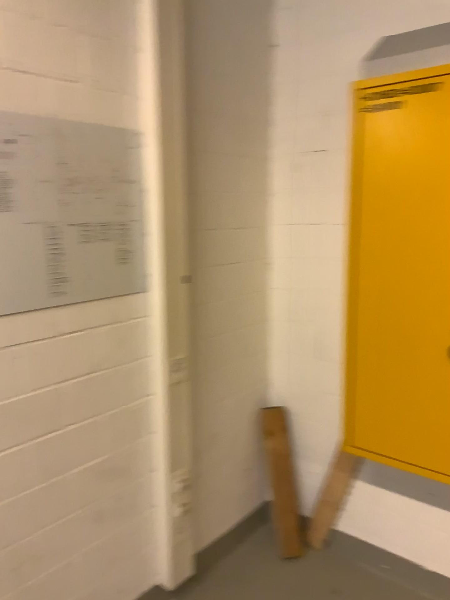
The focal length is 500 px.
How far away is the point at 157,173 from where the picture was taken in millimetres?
1743

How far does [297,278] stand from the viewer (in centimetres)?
220

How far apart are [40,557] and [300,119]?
1871mm

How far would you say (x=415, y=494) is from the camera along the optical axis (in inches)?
78.2

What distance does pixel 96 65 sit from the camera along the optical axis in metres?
1.57

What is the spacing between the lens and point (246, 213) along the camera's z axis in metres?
2.29

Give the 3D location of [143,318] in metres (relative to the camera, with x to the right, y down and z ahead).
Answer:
(-0.29, 0.09, 1.80)

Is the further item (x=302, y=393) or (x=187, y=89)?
(x=302, y=393)

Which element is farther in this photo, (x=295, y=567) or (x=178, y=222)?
(x=295, y=567)

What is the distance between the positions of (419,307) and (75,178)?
3.78ft

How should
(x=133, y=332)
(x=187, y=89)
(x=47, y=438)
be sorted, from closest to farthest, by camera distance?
(x=47, y=438) < (x=133, y=332) < (x=187, y=89)

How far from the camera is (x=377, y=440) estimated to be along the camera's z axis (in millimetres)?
1723

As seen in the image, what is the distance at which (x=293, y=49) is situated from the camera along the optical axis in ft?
6.76

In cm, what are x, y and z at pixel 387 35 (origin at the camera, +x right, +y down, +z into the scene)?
(57, -91, 176)

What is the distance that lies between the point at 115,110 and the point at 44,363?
84cm

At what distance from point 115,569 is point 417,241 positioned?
1584mm

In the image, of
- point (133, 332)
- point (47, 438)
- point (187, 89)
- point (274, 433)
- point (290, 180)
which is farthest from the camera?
point (274, 433)

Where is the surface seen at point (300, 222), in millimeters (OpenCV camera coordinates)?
(327, -305, 2152)

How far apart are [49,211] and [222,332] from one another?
1020 millimetres

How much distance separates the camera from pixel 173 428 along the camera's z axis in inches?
79.6

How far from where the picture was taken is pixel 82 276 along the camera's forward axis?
1606 mm

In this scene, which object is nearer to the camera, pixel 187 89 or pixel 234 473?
pixel 187 89

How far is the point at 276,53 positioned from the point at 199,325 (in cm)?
119
